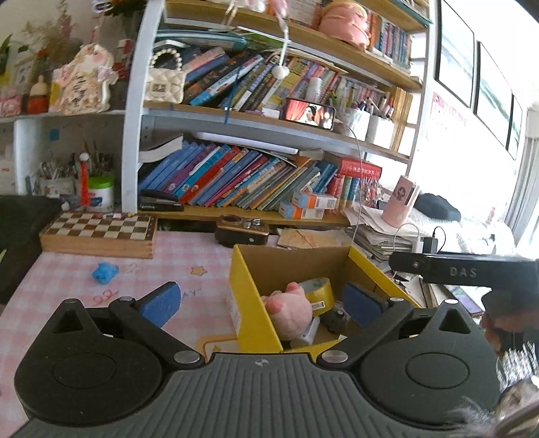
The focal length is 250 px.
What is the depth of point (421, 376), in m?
0.05
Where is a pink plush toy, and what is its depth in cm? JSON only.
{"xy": [291, 311], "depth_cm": 32.2}
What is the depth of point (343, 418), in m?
0.04
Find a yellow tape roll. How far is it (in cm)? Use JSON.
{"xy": [317, 291], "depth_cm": 38.1}
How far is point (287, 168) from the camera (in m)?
0.78
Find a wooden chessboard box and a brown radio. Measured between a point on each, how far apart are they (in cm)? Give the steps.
Wooden chessboard box: at (101, 231), depth ≈ 47.7 cm
Brown radio: at (242, 230), depth ≈ 61.2 cm
Difference in the image plane ≈ 30.7 cm
Depth difference = 61.2 - 47.7 = 13.5 cm
Total distance = sqrt(difference in the image plane^2 + depth difference^2) = sqrt(30.7^2 + 13.5^2) = 33.5 cm
